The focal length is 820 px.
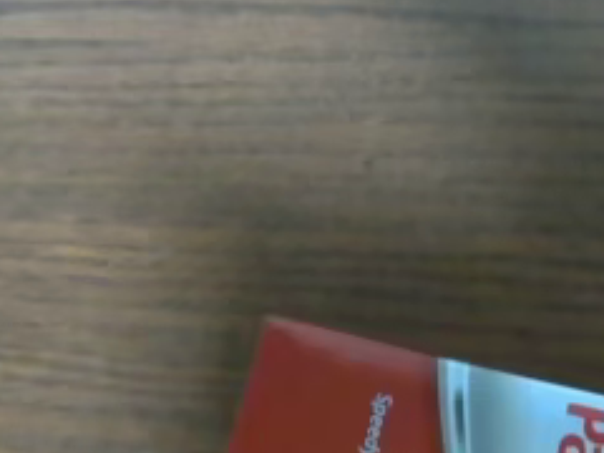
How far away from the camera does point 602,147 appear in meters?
0.178

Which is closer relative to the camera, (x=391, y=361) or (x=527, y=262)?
(x=391, y=361)

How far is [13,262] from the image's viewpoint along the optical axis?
20.0cm

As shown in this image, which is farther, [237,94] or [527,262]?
[237,94]

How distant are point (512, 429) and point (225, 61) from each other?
0.117 m

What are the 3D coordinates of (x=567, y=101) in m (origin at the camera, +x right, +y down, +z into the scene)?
(0.059, -0.027, 0.183)

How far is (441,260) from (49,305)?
0.303 ft

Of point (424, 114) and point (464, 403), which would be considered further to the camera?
point (424, 114)

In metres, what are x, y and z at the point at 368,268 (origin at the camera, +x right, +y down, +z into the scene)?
(0.015, 0.009, 0.180)

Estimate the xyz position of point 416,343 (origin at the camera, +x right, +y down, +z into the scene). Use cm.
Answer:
(2.4, 2.5, 17.2)

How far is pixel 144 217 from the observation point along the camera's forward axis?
19.6 centimetres

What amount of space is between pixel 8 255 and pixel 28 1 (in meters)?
0.072

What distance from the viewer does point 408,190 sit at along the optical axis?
184 millimetres

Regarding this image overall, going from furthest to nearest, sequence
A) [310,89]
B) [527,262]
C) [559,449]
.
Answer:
[310,89] > [527,262] > [559,449]

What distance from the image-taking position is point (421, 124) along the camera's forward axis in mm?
189

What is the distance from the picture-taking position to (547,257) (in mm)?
173

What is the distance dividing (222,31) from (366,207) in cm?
6.1

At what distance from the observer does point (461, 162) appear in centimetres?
18.4

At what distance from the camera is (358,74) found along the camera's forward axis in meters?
0.197

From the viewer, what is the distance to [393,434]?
136 millimetres

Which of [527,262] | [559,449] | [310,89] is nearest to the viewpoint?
[559,449]

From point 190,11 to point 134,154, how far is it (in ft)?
0.133

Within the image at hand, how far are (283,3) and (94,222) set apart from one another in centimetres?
7.1
